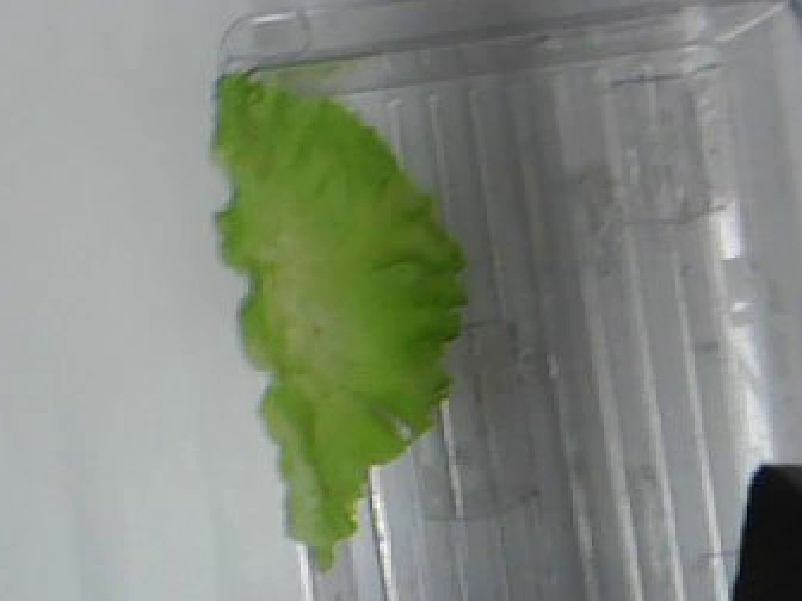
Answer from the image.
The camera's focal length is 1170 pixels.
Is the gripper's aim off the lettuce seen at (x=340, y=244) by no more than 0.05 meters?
Yep.
